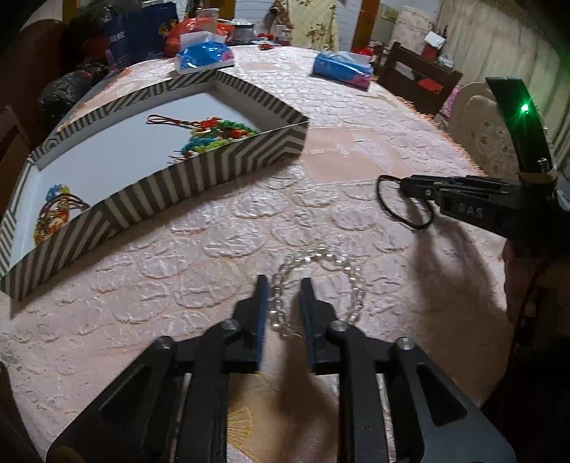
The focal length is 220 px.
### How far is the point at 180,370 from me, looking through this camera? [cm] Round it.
6 centimeters

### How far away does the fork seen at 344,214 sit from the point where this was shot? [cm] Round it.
not in the image

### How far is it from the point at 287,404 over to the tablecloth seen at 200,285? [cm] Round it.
9 centimeters

